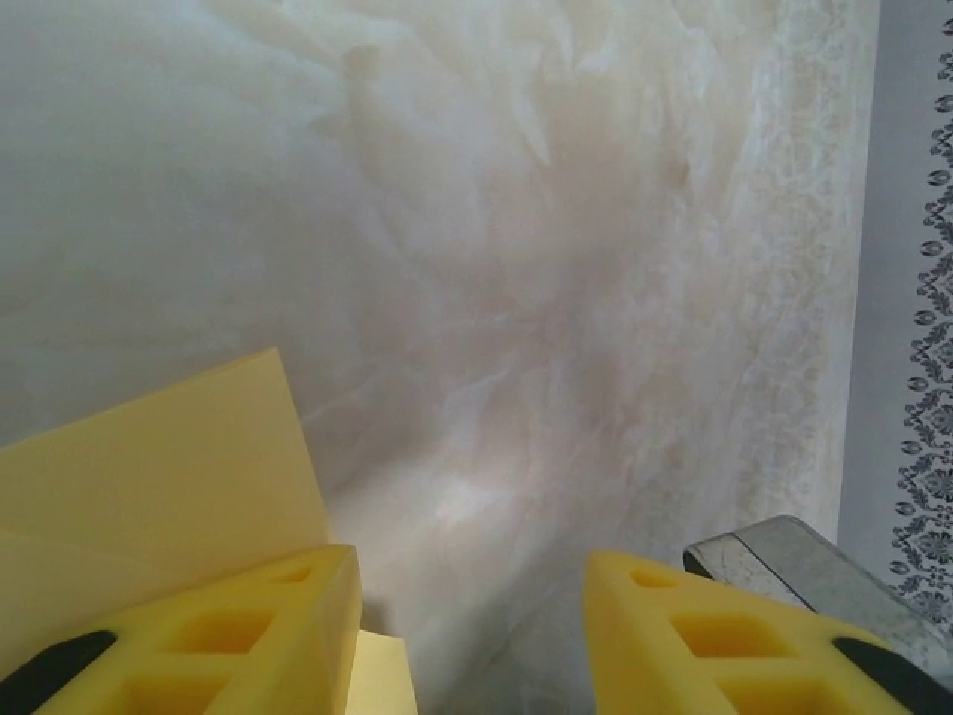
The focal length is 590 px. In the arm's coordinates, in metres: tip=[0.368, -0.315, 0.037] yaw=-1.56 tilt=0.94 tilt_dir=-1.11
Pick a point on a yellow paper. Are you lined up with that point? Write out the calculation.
Yellow paper: at (180, 487)
Going straight down, the gripper lands at: (381, 542)
Error right in the picture ~ -0.037 m
Error up in the picture ~ 0.019 m
Picture right, in the arm's axes = (cos(yaw), sin(yaw)) = (cos(-1.56), sin(-1.56)) = (0.011, -1.000)
Picture up, in the arm's axes = (-sin(yaw), cos(yaw)) = (1.000, 0.011)
Move = error right * picture right + error up * picture up = -0.037 * (0.011, -1.000) + 0.019 * (1.000, 0.011) = (0.019, 0.037) m
New position = tip + move = (0.368, -0.315) + (0.019, 0.037) = (0.387, -0.278) m
Distance to move = sqrt(0.019**2 + 0.037**2) = 0.042 m
Lined up (within 0.02 m)? 0.042 >= 0.02, so no
